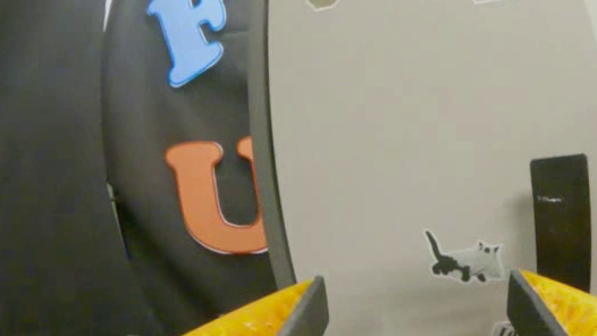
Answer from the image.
1. What distance is the spot at x=201, y=274 from the camera at?
A: 10.3 inches B: 34.9 inches C: 19.0 inches
B
2. Q: distance between the spot at x=201, y=274 and the spot at x=412, y=196?
A: 30.9 inches B: 9.8 inches C: 5.5 inches D: 17.4 inches
A
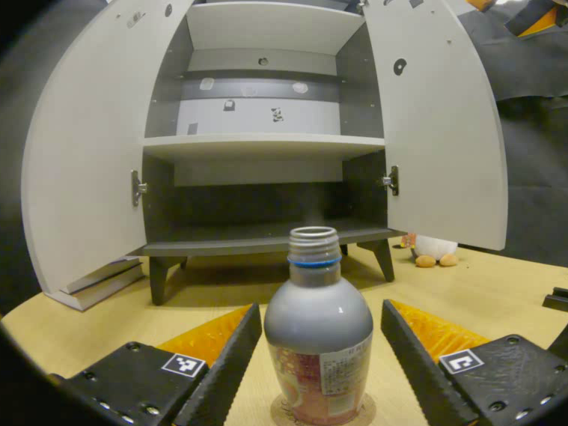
3. What distance is the spot at x=188, y=41 from the camera at?
A: 89.2 inches B: 194.6 inches C: 40.9 inches D: 18.7 inches
D
4. Q: distance between the spot at x=325, y=170 and the spot at x=276, y=201?
A: 6.7 inches B: 12.7 inches
A
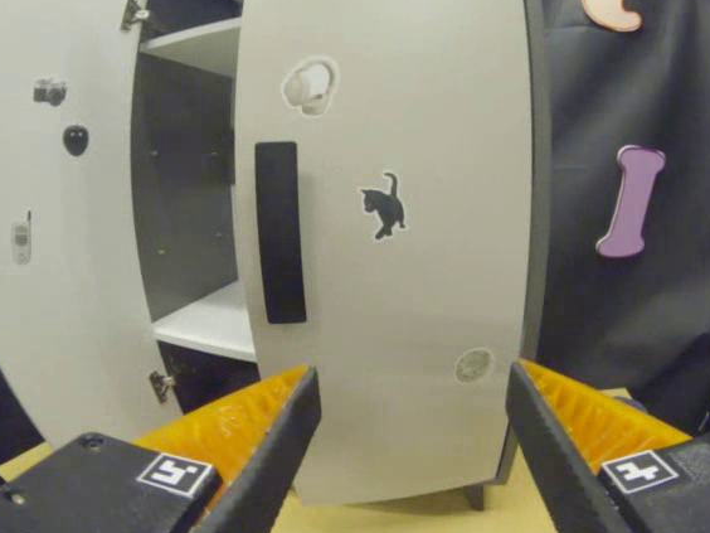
5. What distance is the spot at x=554, y=340 from the camera at?
A: 22.6 inches B: 54.2 inches C: 35.0 inches
C
6. Q: distance between the spot at x=501, y=357 and the spot at x=113, y=319?
A: 29.6 inches B: 11.4 inches C: 18.4 inches D: 47.8 inches
C
